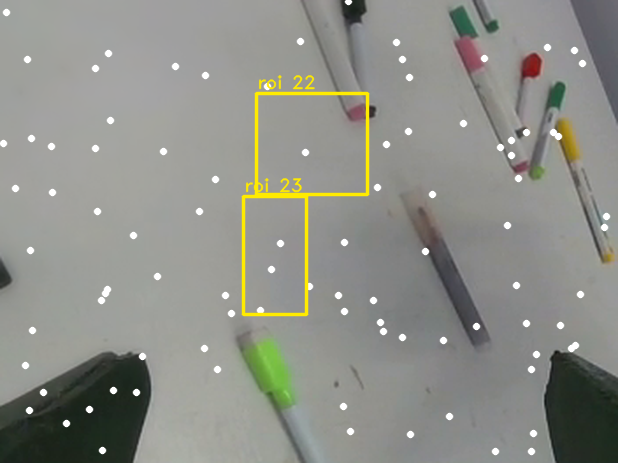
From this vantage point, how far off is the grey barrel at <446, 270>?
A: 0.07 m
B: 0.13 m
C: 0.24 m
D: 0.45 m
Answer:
D: 0.45 m
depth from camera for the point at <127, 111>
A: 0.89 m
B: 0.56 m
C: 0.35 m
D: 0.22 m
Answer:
C: 0.35 m
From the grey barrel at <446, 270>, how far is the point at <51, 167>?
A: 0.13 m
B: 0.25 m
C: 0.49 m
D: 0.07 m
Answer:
B: 0.25 m
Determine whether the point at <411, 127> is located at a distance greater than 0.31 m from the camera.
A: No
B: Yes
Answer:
B: Yes
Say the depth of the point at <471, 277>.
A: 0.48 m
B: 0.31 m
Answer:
A: 0.48 m
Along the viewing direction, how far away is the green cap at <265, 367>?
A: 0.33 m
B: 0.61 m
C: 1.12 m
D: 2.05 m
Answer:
A: 0.33 m
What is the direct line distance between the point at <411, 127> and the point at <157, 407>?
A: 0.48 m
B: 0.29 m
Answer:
B: 0.29 m
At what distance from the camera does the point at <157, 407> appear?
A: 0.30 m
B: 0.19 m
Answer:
A: 0.30 m
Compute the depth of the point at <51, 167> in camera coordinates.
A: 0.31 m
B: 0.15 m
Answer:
A: 0.31 m
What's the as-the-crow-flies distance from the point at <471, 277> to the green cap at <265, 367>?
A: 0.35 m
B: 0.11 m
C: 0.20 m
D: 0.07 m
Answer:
C: 0.20 m
